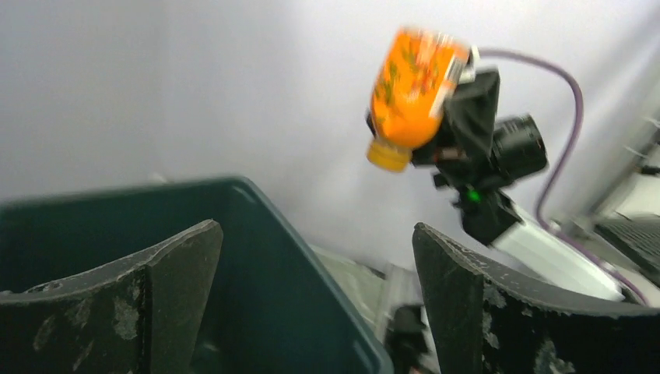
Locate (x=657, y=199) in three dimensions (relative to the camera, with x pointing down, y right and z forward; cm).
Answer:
(2.1, 71.9, 72.8)

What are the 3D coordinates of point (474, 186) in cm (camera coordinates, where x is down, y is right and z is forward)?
(-0.3, 18.7, 43.1)

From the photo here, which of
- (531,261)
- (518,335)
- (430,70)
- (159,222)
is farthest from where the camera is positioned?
(531,261)

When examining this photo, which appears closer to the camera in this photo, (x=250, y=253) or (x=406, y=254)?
(x=250, y=253)

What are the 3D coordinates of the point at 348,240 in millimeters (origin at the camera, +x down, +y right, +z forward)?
(138, 52, 912)

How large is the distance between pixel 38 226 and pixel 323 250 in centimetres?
64.3

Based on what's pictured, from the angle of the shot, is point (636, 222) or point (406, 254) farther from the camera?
point (406, 254)

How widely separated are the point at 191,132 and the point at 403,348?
28.55 inches

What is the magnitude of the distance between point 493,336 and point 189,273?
0.096 m

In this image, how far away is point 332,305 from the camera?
13.10 inches

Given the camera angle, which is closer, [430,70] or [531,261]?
[430,70]

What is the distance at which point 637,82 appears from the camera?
0.611 metres

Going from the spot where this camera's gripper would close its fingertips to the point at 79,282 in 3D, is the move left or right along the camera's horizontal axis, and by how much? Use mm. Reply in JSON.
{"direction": "left", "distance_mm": 55}

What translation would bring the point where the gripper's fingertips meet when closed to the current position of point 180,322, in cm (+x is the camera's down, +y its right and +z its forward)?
(2.7, -4.3, -3.8)

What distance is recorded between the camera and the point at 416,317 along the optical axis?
1.929ft

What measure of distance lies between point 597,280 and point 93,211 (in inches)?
24.52

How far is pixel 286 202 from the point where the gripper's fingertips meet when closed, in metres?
0.768

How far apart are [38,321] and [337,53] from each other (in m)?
0.719

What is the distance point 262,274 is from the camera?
1.419 ft

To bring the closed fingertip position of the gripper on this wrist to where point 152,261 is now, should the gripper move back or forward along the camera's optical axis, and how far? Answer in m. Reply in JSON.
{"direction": "back", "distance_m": 0.054}

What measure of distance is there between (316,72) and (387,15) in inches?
7.29

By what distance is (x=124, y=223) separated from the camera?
0.388 m

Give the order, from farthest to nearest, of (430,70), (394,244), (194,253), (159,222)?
(394,244)
(159,222)
(430,70)
(194,253)

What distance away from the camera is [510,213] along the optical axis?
1.423ft

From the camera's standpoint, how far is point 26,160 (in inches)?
23.42

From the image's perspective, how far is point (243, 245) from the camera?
46.3cm

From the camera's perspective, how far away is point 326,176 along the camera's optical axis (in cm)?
84.2
